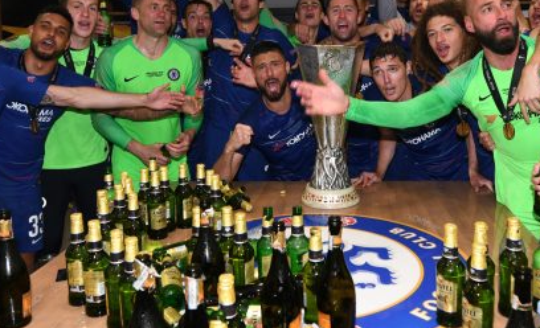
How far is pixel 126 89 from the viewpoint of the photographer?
372cm

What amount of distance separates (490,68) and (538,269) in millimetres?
1239

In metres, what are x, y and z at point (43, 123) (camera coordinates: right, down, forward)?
(-1.26, -0.23, 3.51)

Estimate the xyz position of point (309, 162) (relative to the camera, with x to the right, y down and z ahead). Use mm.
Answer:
(225, -14, 3410)

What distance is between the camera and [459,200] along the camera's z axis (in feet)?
9.09

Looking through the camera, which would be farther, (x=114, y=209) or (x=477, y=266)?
(x=114, y=209)

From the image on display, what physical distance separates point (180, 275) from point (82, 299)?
351mm

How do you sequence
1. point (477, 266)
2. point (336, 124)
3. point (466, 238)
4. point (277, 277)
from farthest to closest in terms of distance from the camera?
point (336, 124) > point (466, 238) > point (277, 277) > point (477, 266)

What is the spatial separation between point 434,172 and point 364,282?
1761 mm

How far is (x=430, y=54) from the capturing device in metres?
3.45

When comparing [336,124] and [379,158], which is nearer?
[336,124]

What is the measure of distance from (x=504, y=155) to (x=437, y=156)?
922 mm

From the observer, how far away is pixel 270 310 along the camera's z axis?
65.8 inches

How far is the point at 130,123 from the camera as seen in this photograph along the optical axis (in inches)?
145

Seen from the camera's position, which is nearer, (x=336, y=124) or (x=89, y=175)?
(x=336, y=124)

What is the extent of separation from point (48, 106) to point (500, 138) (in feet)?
7.55

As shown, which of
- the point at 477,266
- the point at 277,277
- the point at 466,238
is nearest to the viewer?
the point at 477,266

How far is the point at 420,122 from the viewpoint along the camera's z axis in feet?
8.92

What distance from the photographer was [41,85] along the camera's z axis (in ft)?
10.2

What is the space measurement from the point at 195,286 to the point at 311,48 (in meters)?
1.62

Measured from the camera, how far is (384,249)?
216 cm

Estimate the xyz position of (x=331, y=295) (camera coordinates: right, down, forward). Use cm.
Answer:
(17, 36, 170)

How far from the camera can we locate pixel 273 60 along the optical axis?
3.16m
